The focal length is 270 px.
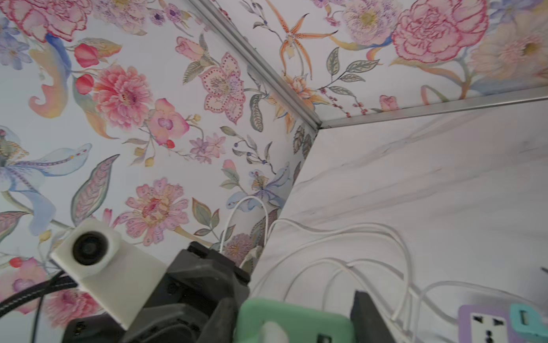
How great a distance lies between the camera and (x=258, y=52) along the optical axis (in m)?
0.744

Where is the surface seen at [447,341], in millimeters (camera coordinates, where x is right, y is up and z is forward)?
(231, -209, 348)

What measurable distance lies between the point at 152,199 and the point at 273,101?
1.398 feet

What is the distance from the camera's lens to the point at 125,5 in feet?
1.934

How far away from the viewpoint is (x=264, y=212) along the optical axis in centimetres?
80.9

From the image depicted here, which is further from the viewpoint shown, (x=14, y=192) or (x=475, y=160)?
(x=14, y=192)

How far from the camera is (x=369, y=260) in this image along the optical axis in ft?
1.599

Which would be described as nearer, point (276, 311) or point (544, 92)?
point (276, 311)

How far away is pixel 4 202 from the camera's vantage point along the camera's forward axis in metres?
0.498

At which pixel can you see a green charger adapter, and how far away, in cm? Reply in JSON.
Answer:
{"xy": [305, 341], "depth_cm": 8.4}

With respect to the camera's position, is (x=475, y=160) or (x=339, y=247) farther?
(x=339, y=247)

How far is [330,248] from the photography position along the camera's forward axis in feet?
1.869

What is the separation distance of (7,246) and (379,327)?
0.679 m

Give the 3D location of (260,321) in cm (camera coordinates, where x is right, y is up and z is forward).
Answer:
(-0.4, -4.5, 8.6)

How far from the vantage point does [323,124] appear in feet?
2.841

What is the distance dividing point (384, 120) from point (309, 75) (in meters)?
0.227

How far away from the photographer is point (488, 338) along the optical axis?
301 mm

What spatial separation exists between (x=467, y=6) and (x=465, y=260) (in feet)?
1.180
